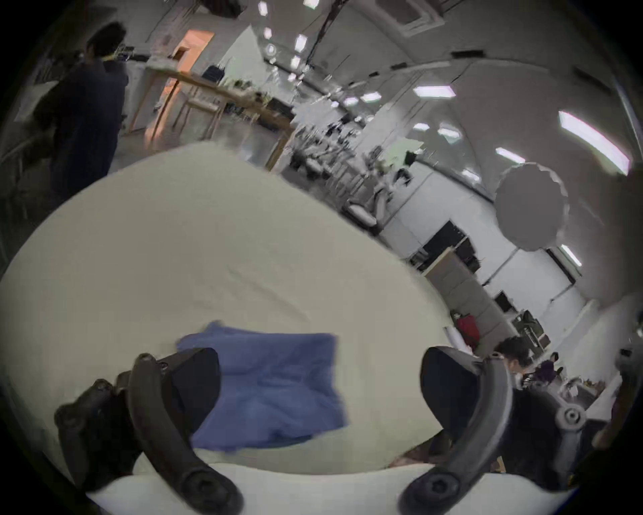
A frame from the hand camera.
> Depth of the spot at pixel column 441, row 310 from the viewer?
I'd estimate 115.3 cm.
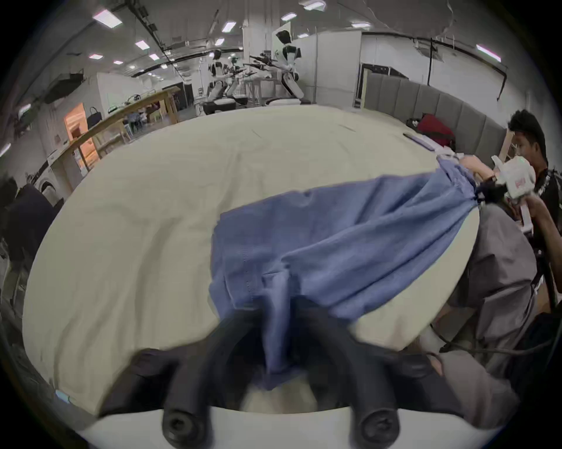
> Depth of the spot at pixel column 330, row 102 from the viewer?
I'd estimate 252.8 cm.
